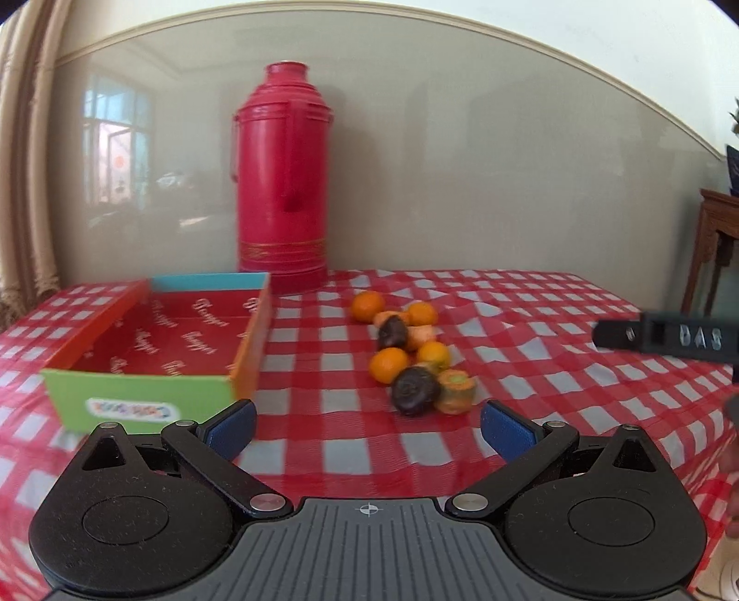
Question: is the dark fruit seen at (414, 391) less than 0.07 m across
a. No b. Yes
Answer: b

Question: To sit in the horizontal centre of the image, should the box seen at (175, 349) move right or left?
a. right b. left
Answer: a

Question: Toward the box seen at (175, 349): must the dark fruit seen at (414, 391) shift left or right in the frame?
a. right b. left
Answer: b

